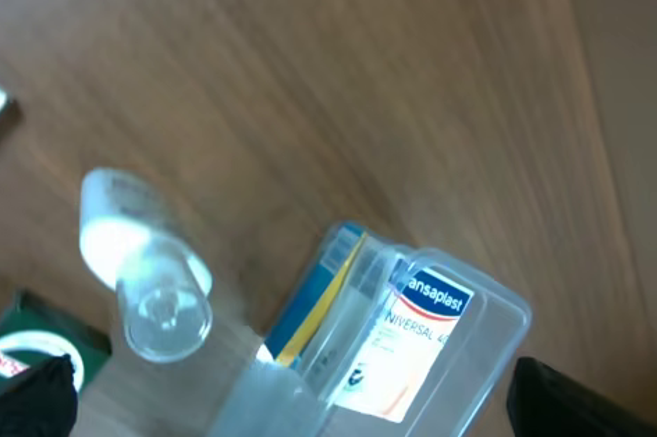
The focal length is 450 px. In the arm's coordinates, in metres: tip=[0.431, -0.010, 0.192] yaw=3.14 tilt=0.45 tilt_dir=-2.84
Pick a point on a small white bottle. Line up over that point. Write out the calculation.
Small white bottle: at (141, 259)
Spot straight below the gripper: (151, 175)
Offset right in the image ~ -0.020 m
Offset up in the image ~ -0.008 m
Image right, in the arm's axes = (cos(yaw), sin(yaw)) = (cos(3.14), sin(3.14)) = (-1.000, 0.002)
Image up, in the arm's axes = (-sin(yaw), cos(yaw)) = (-0.002, -1.000)
Move = offset right * image right + offset up * image up = -0.020 * (-1.000, 0.002) + (-0.008) * (-0.002, -1.000) = (0.020, 0.008) m
Target = tip + move = (0.431, -0.010) + (0.020, 0.008) = (0.451, -0.002) m
Length of the move = sqrt(0.020**2 + 0.008**2) = 0.022 m
Lined up before the move (within 0.02 m)? 0.022 >= 0.02, so no
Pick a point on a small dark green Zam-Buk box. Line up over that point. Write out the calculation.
Small dark green Zam-Buk box: at (35, 333)
Spot straight below the gripper: (151, 175)
Offset right in the image ~ -0.074 m
Offset up in the image ~ -0.078 m
Image right, in the arm's axes = (cos(yaw), sin(yaw)) = (cos(3.14), sin(3.14)) = (-1.000, 0.002)
Image up, in the arm's axes = (-sin(yaw), cos(yaw)) = (-0.002, -1.000)
Move = offset right * image right + offset up * image up = -0.074 * (-1.000, 0.002) + (-0.078) * (-0.002, -1.000) = (0.074, 0.078) m
Target = tip + move = (0.431, -0.010) + (0.074, 0.078) = (0.505, 0.068) m
Length of the move = sqrt(0.074**2 + 0.078**2) = 0.108 m
Lined up before the move (within 0.02 m)? 0.108 >= 0.02, so no
